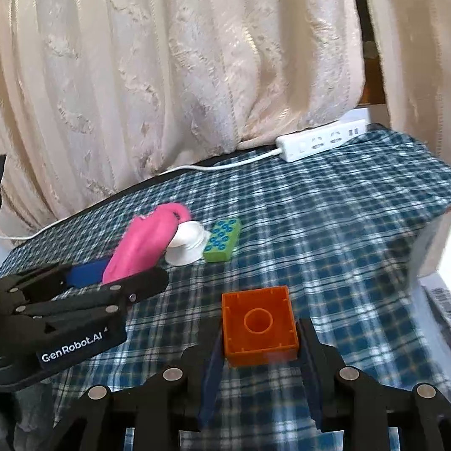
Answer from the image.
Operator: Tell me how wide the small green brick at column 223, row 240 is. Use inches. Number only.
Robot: 1.3
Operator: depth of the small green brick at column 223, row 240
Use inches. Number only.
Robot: 11.3
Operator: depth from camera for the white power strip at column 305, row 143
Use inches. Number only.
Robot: 16.8
